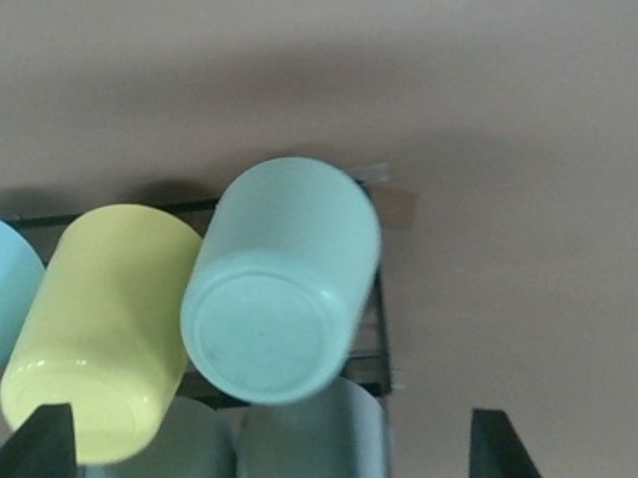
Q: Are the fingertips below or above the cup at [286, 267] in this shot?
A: The fingertips appear below the cup at [286, 267] in the shot.
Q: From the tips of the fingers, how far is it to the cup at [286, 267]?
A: Around 2.4 inches to the cup at [286, 267].
